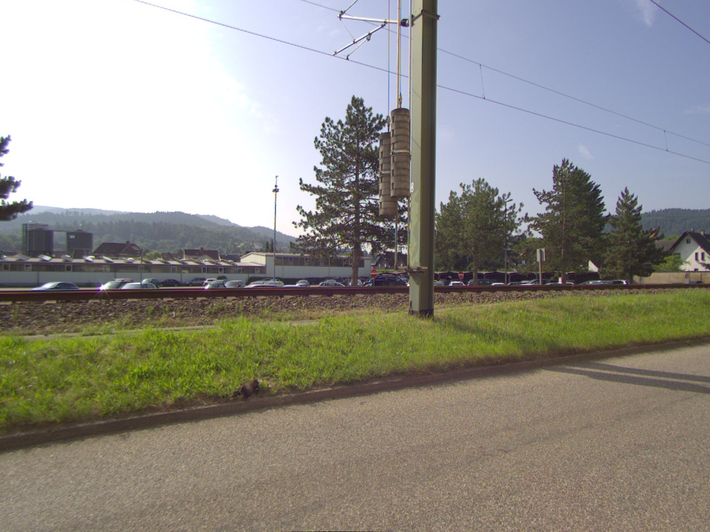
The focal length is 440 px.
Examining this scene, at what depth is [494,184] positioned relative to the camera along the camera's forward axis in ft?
117

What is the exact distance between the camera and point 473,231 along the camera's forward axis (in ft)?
103

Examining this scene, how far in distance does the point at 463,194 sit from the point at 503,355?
29271mm

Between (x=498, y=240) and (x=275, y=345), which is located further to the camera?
(x=498, y=240)

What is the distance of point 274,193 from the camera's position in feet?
199

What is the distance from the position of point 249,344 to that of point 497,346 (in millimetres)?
3879

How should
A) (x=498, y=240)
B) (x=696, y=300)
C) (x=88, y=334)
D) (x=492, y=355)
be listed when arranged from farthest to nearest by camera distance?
(x=498, y=240) > (x=696, y=300) > (x=492, y=355) > (x=88, y=334)

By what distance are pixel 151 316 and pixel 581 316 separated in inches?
352

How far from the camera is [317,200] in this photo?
25.0m

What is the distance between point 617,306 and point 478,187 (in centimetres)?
2375

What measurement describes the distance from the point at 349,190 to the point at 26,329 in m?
23.6

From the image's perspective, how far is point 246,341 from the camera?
585 centimetres

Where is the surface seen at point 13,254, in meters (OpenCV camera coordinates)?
(-58.64, -1.92, 72.56)

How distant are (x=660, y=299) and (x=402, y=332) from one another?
9815 mm

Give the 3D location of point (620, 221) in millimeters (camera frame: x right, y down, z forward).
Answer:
(27562, -4527, 46746)

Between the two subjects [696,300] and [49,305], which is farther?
[696,300]

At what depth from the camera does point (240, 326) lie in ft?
20.7

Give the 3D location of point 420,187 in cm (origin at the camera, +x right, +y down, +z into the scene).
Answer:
(132, -154, 899)

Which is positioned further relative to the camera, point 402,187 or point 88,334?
point 402,187

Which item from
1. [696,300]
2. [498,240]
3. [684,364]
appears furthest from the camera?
[498,240]

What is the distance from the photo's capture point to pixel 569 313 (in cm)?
1006

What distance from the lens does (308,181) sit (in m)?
30.5

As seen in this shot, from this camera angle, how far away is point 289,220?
28.3 m
